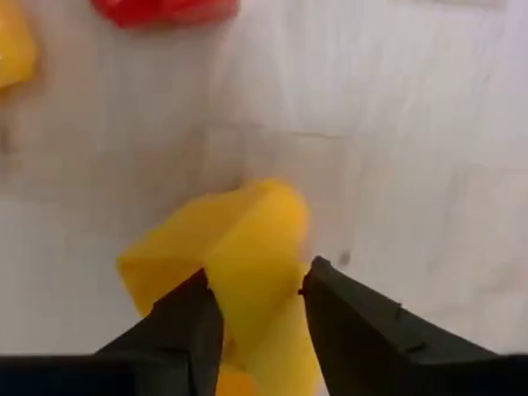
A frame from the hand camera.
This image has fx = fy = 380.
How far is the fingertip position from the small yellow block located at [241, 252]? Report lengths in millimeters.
~16 millimeters.
